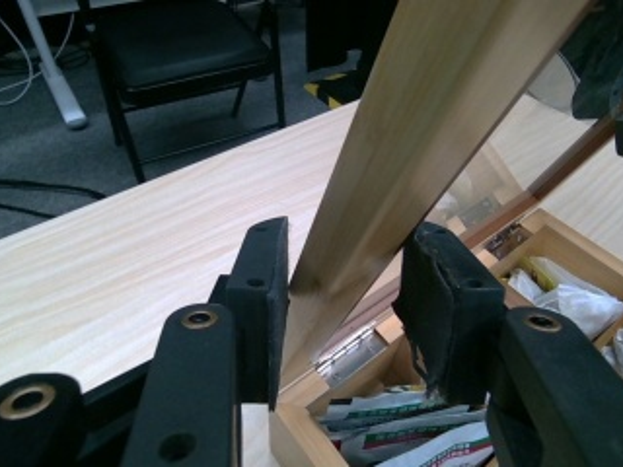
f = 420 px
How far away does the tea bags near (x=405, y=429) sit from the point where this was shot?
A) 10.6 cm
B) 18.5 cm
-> B)
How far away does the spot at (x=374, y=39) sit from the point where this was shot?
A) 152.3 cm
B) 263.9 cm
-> A)
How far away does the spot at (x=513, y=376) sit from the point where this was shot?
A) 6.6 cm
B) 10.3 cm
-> A)
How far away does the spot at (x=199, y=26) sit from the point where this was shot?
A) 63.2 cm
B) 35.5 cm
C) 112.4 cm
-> C)
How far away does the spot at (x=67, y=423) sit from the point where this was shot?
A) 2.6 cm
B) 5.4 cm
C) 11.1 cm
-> B)
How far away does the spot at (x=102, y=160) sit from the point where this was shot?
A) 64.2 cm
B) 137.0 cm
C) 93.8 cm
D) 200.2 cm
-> B)
